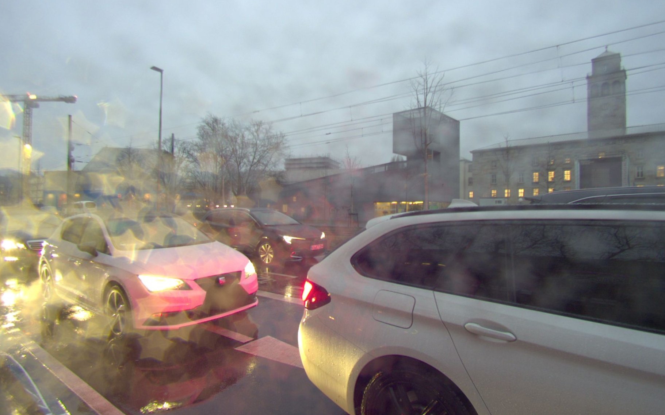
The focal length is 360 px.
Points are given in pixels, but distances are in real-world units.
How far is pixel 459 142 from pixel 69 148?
44.6m

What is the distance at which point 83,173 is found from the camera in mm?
29678

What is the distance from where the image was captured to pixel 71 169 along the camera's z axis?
29045 mm

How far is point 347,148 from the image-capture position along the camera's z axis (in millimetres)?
26105

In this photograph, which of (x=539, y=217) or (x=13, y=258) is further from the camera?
(x=13, y=258)

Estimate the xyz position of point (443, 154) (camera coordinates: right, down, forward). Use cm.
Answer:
(1379, -652, 4586)

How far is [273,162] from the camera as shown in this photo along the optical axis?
7932 centimetres

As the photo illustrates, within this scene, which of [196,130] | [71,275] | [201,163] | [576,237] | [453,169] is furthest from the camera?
[196,130]

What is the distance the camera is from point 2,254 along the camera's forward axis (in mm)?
8323

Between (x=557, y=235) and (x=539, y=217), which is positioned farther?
(x=539, y=217)

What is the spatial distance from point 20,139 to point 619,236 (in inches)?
1950

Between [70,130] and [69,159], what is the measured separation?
8.44ft

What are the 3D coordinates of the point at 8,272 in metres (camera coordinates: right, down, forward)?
(-7.93, 1.55, 8.70)

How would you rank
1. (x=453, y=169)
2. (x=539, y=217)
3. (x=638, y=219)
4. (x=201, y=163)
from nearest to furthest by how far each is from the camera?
(x=638, y=219)
(x=539, y=217)
(x=453, y=169)
(x=201, y=163)

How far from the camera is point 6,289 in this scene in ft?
27.6

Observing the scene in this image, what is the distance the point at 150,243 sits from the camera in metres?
5.83

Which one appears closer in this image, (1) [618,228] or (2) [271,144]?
(1) [618,228]

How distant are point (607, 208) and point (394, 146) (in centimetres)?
4474

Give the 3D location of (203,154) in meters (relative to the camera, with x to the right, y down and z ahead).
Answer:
(-22.60, -9.02, 62.98)

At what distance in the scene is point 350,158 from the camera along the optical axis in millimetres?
26060

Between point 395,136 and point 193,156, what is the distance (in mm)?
37150

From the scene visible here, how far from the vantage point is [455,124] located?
48.8 metres

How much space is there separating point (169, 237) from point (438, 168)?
137ft
